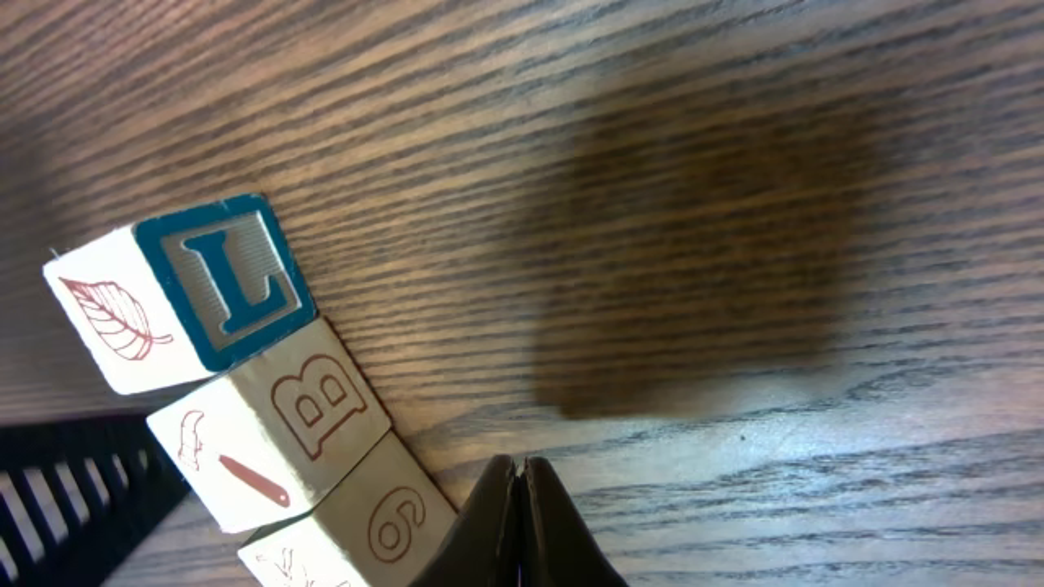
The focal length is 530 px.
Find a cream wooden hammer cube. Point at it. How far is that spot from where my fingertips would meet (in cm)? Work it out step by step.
Where the fingertips would meet: pixel (516, 485), depth ≈ 9.5 cm
Cream wooden hammer cube: pixel (269, 432), depth ≈ 9.9 cm
Ahead = object depth - fingertip depth = 9.9 - 9.5 = 0.4 cm
Right of the fingertips ≈ -4.6 cm
Down from the fingertips ≈ -0.8 cm
Distance = sqrt(ahead^2 + right^2 + down^2) = sqrt(0.4^2 + (-4.6)^2 + (-0.8)^2) = 4.7 cm
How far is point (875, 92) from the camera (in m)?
0.072
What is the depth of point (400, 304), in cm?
11.2
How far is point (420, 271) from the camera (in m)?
0.108
